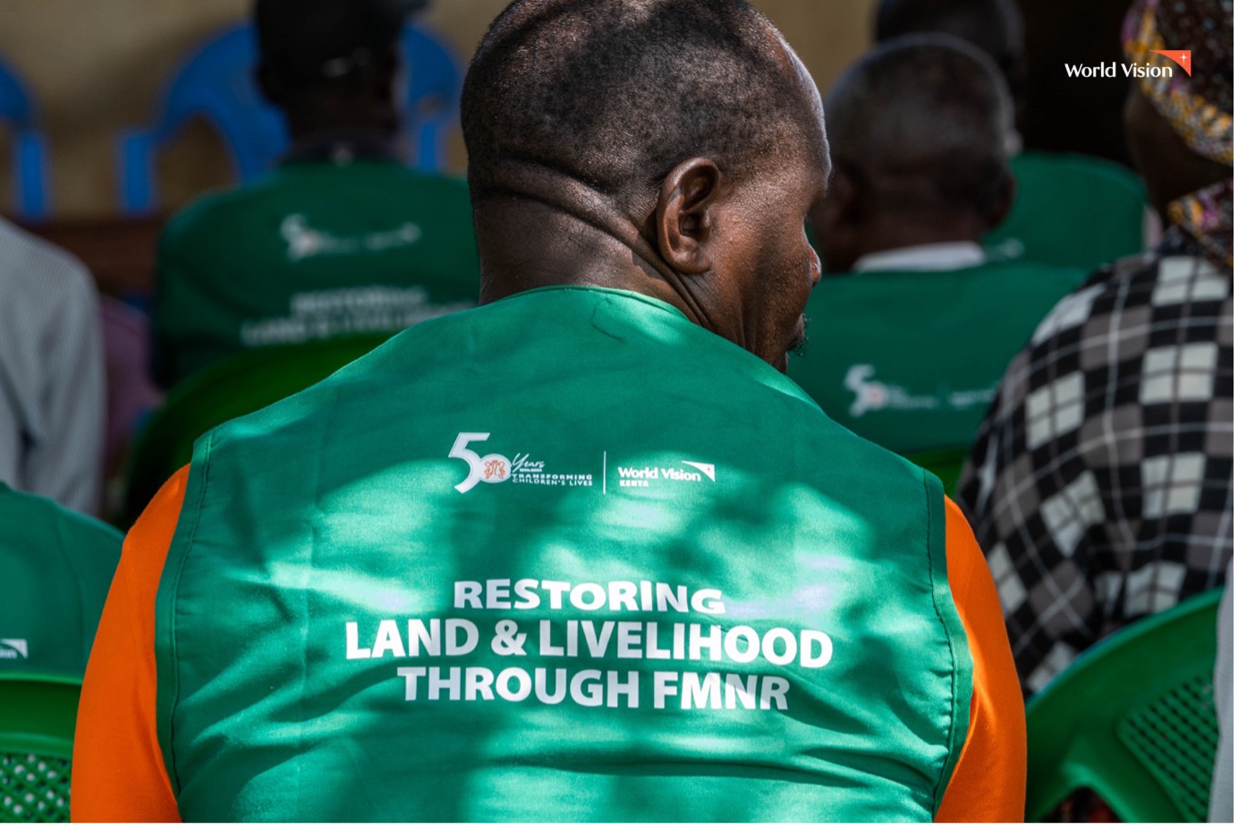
the depth at the orange shirt sleeve at (126, 685)? Answer in a sentence. -> The orange shirt sleeve at (126, 685) is at a depth of 1.37 metres.
I'm trying to tell which is farther from the camera, the 50 years anniversary logo at (554, 477) or the checkered black and white garment. Answer in a sentence. -> In this photo, of the 50 years anniversary logo at (554, 477) and the checkered black and white garment, the more distant one is the checkered black and white garment.
Ranking the person in green vest in background at (920, 250) and the green vest at (558, 586) by distance from the camera, which comes out farther? Answer in a sentence. -> Between the person in green vest in background at (920, 250) and the green vest at (558, 586), the object deeper in the scene is the person in green vest in background.
